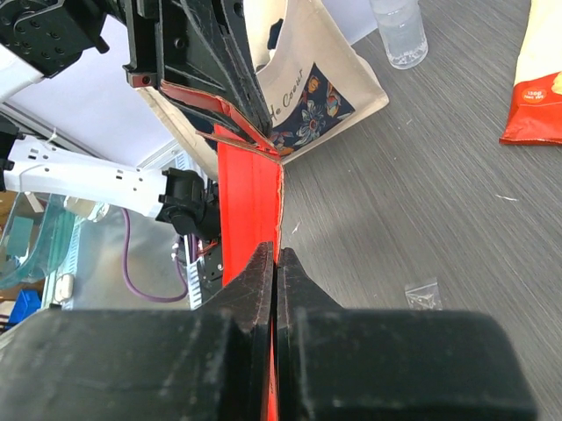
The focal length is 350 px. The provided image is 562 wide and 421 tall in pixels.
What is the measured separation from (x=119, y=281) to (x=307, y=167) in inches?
18.55

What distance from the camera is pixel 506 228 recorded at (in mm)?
405

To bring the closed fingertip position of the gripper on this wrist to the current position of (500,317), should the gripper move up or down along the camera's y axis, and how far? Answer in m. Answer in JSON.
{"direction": "down", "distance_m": 0.100}

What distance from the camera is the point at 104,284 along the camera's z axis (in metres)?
0.753

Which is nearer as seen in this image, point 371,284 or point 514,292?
point 514,292

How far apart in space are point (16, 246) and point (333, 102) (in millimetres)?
980

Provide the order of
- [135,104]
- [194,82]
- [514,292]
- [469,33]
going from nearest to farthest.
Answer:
[194,82] → [514,292] → [469,33] → [135,104]

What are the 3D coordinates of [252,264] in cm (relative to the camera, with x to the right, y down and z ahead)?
(-1.0, 1.8, 11.5)

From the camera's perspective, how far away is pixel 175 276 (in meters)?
0.652

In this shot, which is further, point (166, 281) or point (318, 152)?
point (166, 281)

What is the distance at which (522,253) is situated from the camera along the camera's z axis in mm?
387

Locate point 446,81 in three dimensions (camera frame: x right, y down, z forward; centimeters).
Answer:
(25.5, -20.1, 53.0)

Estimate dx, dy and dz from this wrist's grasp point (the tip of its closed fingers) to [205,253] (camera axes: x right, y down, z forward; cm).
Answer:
(-13.7, 6.0, 47.5)

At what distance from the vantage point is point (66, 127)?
0.723 m

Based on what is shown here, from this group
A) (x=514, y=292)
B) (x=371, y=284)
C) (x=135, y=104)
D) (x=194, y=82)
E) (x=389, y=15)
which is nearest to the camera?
(x=194, y=82)

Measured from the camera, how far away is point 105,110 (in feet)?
2.364

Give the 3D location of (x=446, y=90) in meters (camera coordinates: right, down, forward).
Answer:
(0.252, -0.183, 0.523)

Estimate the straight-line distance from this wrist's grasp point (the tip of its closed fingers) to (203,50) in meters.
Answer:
0.138

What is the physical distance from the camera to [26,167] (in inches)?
16.79

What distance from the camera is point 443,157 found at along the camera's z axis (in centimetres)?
48.2

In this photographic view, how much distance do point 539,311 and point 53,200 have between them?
972mm

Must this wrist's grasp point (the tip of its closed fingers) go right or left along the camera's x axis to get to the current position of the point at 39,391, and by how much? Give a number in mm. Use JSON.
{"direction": "left", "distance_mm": 18}

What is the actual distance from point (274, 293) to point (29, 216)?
3.903 ft

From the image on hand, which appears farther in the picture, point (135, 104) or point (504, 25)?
point (135, 104)

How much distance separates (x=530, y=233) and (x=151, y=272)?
634 millimetres

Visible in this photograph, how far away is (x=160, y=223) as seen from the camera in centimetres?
74.5

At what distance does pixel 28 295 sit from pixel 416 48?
267.3 centimetres
